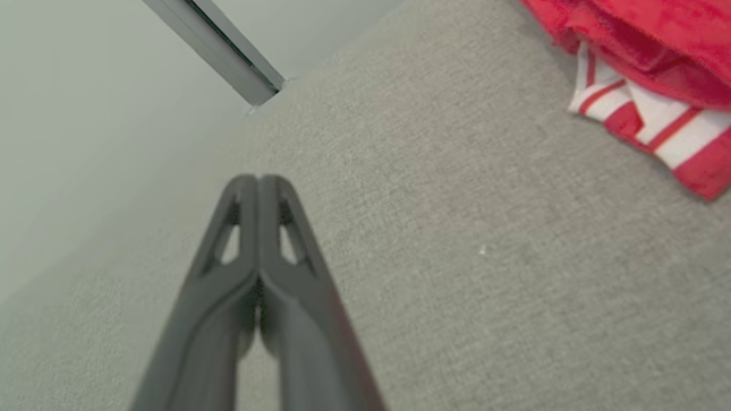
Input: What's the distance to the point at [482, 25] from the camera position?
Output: around 328 mm
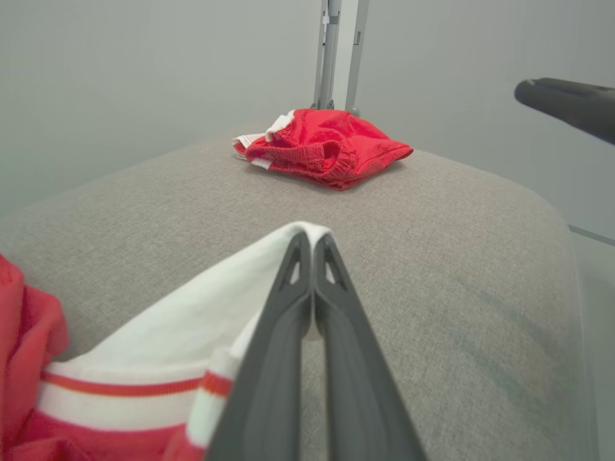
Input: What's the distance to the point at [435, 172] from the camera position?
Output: around 399 mm
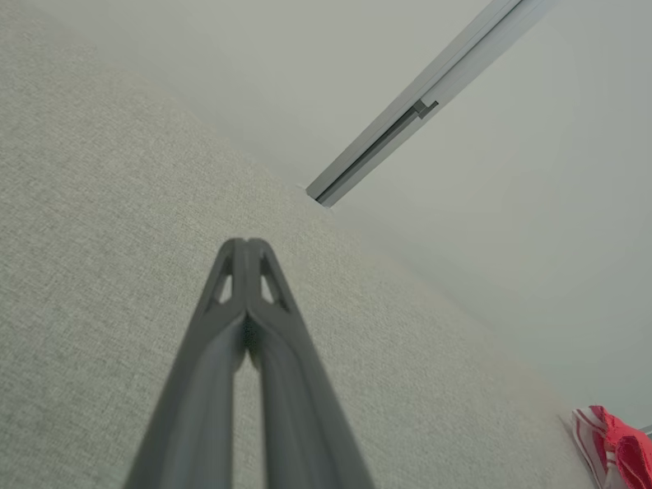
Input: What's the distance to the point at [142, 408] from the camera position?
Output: around 180 mm
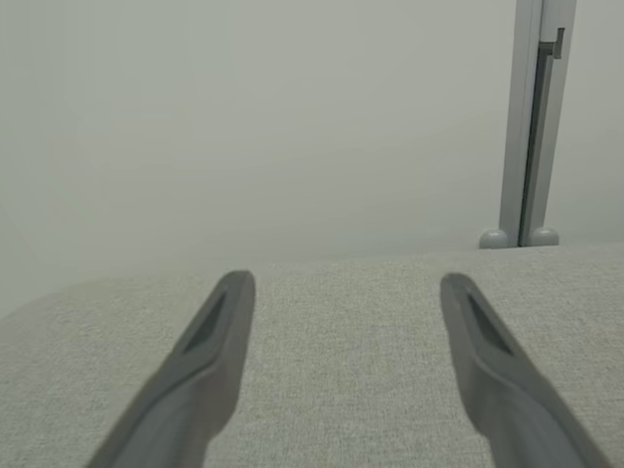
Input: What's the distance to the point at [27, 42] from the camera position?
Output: around 624 mm
